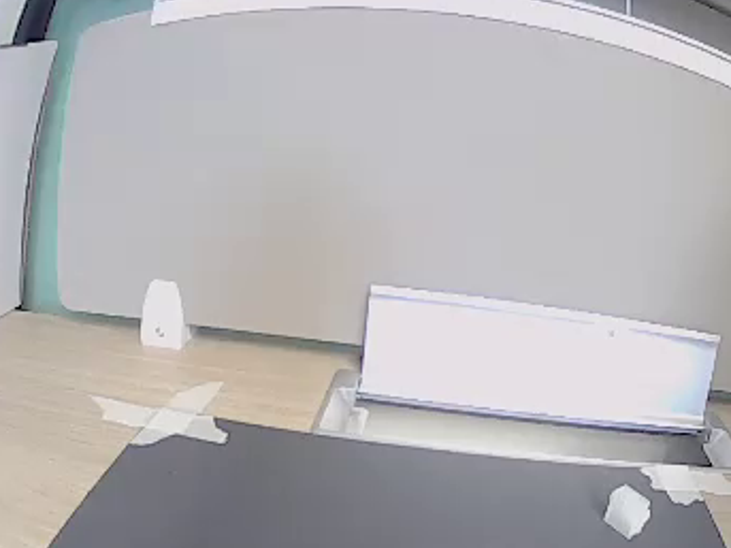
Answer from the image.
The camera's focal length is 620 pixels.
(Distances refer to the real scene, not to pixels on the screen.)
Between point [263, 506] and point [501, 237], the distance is 283 millimeters.
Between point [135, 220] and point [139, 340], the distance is 115 millimeters.
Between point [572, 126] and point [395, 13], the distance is 172 millimeters.
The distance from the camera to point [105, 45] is 488 millimeters.
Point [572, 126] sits 446 millimeters from the camera.
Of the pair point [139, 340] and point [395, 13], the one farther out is point [139, 340].
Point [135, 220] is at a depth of 527 millimeters.
